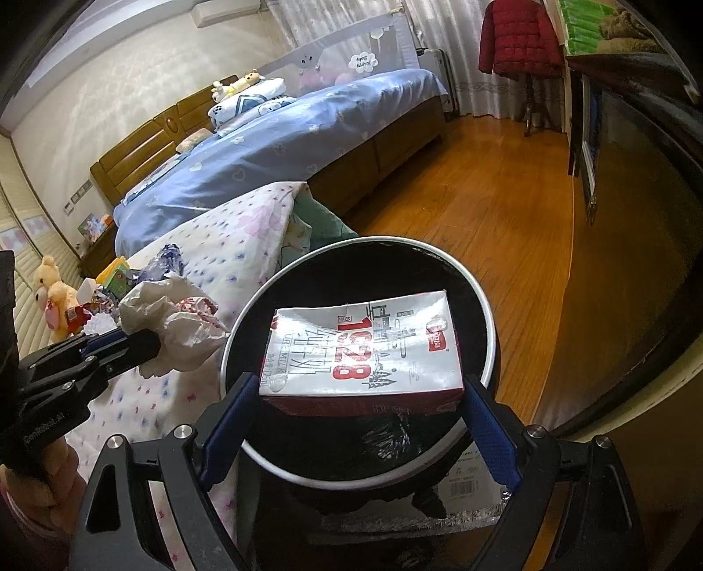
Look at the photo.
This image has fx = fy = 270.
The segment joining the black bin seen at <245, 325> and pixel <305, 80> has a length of 2393mm.
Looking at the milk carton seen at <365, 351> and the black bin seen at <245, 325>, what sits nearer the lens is the milk carton.
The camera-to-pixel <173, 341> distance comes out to 125mm.
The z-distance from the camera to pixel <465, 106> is 1736mm.
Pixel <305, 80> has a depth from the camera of 1671mm.
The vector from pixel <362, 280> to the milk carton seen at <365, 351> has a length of 153mm.
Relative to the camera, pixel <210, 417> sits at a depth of 76mm.
